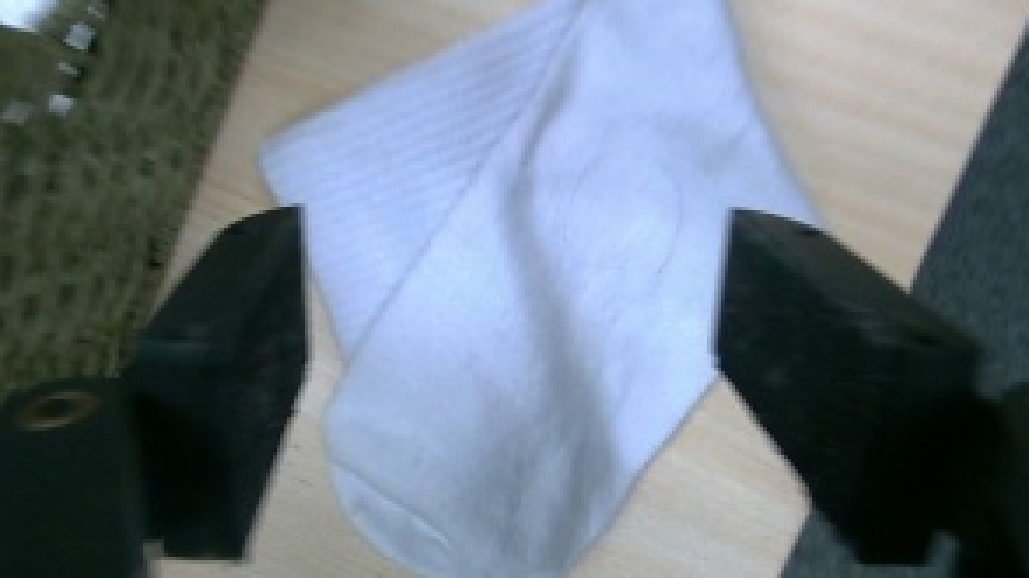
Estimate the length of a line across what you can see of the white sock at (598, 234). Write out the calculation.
Real span ≈ 13.1 cm
Edge pixels: (327, 420), (760, 124)
Apparent span = √((760 − 327)² + (420 − 124)²) = 525 px
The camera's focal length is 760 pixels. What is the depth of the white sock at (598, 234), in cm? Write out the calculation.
Depth = focal length × real span / apparent span = 760 × 13.1 / 525 = 19.0 cm
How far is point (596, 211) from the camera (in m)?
0.189
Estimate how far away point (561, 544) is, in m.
0.197
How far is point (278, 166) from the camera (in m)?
0.196
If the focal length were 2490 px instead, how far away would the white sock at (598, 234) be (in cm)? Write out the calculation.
Depth = focal length × real span / apparent span = 2490 × 13.1 / 525 = 62.1 cm
